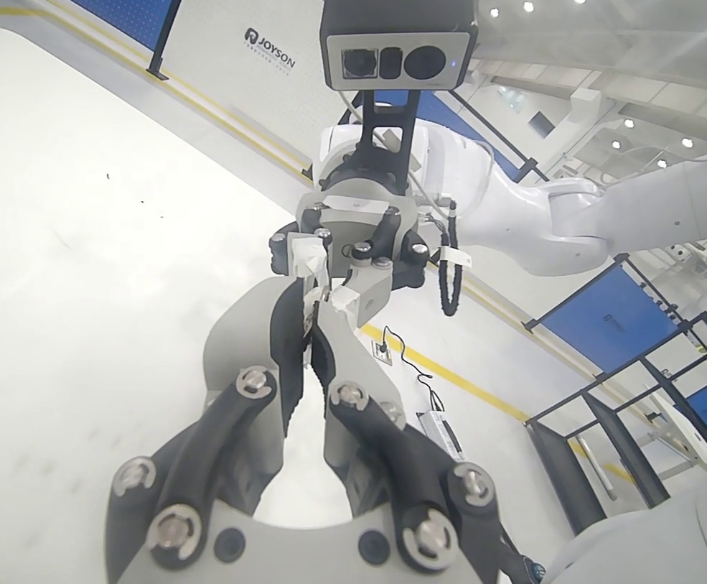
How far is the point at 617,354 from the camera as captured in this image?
13.947 ft

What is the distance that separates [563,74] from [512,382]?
4789 mm

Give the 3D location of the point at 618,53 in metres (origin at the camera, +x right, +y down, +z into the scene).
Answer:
(3.365, -3.019, 4.630)

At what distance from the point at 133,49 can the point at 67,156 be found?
2865mm

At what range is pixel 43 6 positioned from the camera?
201.8 centimetres

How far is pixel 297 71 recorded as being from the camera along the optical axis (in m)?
2.524

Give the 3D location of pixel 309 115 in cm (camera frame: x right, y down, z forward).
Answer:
(-34.3, -138.8, 272.1)

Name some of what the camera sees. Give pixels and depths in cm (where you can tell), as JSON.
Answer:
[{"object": "blue panel", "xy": [609, 321], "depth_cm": 398.1}, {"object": "white panel", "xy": [269, 53], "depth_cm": 243.5}, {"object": "small square sign", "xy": [385, 353]}]

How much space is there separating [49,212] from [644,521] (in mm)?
645

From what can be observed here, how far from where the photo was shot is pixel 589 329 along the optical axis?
13.228 ft

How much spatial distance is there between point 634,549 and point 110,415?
0.493 m

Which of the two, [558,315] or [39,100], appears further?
[558,315]

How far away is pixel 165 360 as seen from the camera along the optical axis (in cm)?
24.6

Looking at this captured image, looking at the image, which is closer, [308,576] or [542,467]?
[308,576]

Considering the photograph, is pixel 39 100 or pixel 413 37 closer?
pixel 413 37

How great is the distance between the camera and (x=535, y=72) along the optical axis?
531.0cm

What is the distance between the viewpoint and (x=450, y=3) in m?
0.155

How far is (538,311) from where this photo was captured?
156.44 inches
